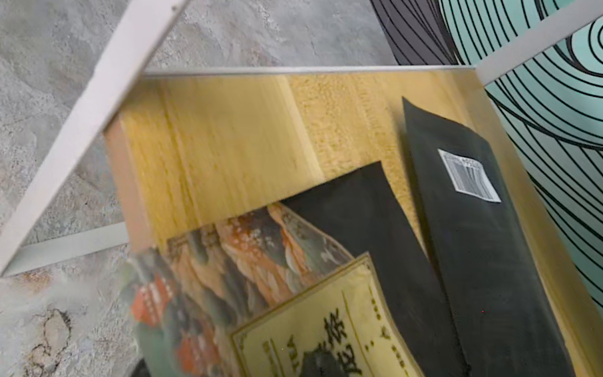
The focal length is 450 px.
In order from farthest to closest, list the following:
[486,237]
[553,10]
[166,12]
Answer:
[553,10]
[486,237]
[166,12]

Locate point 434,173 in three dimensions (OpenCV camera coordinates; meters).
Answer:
(0.047, -0.007, 0.177)

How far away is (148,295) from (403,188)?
0.332 feet

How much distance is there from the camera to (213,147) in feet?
0.349

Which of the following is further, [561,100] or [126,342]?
[561,100]

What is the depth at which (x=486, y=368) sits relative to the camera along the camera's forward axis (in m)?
0.152

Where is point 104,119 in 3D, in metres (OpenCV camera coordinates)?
(-0.045, -0.015, 0.095)

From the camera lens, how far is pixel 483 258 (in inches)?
6.98

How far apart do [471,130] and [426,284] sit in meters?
0.094

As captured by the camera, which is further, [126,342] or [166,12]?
[126,342]

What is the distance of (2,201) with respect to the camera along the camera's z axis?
0.211 meters

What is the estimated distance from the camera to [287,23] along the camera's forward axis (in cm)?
40.9

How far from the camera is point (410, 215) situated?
0.523ft

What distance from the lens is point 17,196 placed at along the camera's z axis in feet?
0.708

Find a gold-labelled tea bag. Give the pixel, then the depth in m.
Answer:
[274,322], 0.103 m

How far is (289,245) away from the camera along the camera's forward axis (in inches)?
4.46

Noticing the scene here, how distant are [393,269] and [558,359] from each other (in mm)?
88

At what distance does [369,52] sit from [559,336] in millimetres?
347
